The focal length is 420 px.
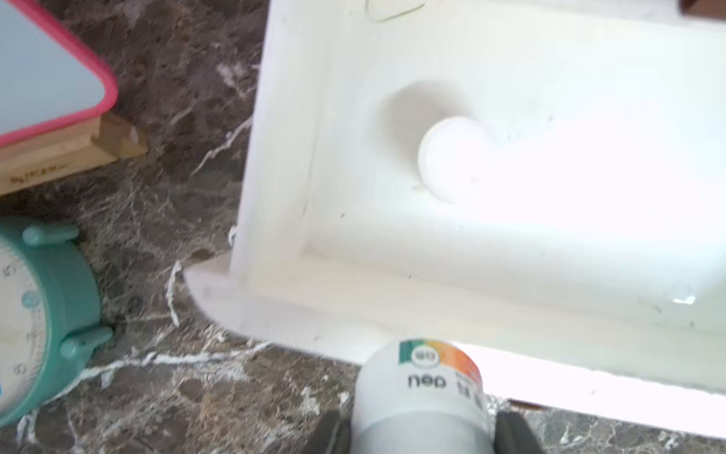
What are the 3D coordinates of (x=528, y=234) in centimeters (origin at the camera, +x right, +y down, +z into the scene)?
(7.8, 0.3, 18.8)

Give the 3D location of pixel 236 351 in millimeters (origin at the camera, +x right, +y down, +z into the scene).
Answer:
(-83, 78, 309)

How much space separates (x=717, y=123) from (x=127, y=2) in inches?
14.18

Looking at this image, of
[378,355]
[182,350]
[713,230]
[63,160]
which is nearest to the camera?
[378,355]

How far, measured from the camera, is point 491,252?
7.56 inches

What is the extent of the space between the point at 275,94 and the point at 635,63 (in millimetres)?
158

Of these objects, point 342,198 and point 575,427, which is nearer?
point 342,198

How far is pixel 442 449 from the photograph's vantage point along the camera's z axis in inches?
2.79

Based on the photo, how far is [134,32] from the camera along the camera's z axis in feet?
0.99

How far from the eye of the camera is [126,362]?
322 millimetres

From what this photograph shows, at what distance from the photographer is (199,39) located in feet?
0.97

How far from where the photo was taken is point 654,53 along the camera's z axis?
0.17 m

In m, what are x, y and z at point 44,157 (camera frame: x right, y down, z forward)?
(-0.166, -0.036, 0.250)

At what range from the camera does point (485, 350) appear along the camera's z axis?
0.444 ft

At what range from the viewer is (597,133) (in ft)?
0.59

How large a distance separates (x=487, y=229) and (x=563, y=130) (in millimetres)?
56

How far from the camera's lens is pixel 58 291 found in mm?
291

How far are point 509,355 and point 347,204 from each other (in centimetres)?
9.9

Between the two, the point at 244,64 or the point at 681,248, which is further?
the point at 244,64

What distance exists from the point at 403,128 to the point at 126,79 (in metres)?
0.22

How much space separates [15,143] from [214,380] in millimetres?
175

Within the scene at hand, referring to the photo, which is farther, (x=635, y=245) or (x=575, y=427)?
(x=575, y=427)

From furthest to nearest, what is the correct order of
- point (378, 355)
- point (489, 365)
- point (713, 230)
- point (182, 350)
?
point (182, 350), point (713, 230), point (489, 365), point (378, 355)
